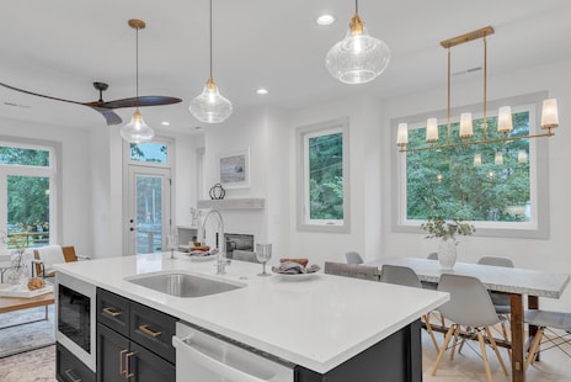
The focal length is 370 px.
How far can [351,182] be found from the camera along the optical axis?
468cm

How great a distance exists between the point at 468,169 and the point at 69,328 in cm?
421

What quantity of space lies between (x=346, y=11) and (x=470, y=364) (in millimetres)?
2910

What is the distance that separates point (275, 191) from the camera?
515 cm

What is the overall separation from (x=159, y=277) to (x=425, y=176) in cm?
355

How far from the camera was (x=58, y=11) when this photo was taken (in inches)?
105

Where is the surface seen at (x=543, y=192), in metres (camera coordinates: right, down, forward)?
(2.59, 0.03, 3.75)

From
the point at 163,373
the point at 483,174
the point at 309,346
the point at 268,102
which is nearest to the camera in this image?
the point at 309,346

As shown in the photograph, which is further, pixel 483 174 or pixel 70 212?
pixel 70 212

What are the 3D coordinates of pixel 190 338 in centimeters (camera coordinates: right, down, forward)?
(-37, 57, 138)

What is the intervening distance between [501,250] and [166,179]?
5.42m

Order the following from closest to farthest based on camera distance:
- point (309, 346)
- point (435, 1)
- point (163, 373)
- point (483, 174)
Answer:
point (309, 346) < point (163, 373) < point (435, 1) < point (483, 174)

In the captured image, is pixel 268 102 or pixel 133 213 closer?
pixel 268 102

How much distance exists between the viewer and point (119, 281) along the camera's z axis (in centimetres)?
194

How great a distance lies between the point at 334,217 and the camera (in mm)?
4980

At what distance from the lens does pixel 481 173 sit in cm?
423

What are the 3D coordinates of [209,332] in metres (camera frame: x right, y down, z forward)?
(-0.28, 0.53, 1.34)

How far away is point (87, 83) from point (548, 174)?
4935 millimetres

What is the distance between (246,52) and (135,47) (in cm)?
96

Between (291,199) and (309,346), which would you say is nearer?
(309,346)

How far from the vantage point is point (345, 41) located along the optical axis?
6.20 ft

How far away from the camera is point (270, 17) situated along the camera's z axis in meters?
2.80

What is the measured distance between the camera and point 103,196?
608 cm
